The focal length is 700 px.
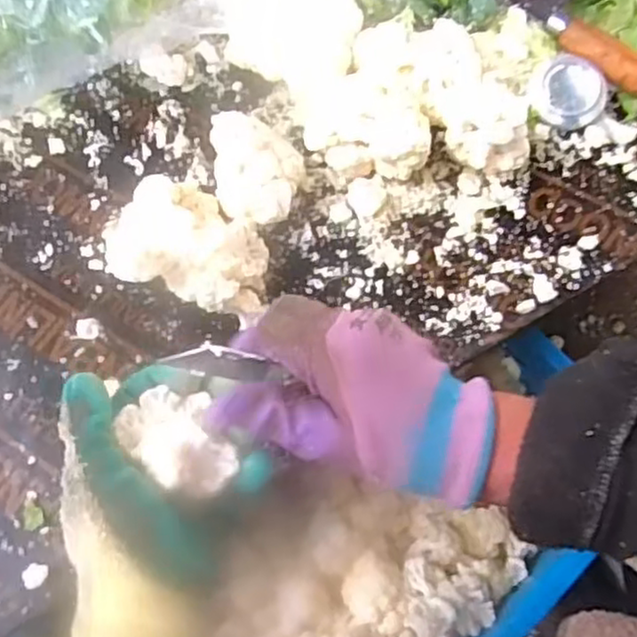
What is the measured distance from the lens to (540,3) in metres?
0.611

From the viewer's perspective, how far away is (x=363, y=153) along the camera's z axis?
0.534 metres

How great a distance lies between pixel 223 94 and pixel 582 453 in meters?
0.449

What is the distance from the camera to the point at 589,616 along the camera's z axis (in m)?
0.398

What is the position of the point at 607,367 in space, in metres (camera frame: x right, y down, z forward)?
(0.137, 0.023, 0.328)

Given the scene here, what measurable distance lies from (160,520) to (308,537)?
0.849 feet

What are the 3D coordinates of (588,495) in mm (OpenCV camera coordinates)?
(123, 80, 316)

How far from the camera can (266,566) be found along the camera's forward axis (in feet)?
1.937

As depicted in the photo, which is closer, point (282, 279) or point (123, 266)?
point (123, 266)

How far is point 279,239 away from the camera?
1.818 ft

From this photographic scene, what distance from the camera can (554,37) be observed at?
0.603 meters

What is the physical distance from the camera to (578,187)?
22.20 inches

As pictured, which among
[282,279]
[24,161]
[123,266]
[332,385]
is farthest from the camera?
[24,161]

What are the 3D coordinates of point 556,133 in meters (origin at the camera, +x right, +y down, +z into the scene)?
(0.204, -0.159, 0.583)

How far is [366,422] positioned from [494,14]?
467mm

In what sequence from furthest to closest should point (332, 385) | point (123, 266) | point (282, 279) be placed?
point (282, 279)
point (123, 266)
point (332, 385)

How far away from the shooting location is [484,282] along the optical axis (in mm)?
531

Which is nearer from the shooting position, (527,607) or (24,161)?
(527,607)

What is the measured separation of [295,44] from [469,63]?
15.2cm

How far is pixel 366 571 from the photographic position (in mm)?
565

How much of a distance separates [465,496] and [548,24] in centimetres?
46.3

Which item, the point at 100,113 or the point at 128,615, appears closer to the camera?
the point at 128,615

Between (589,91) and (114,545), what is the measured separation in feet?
1.638
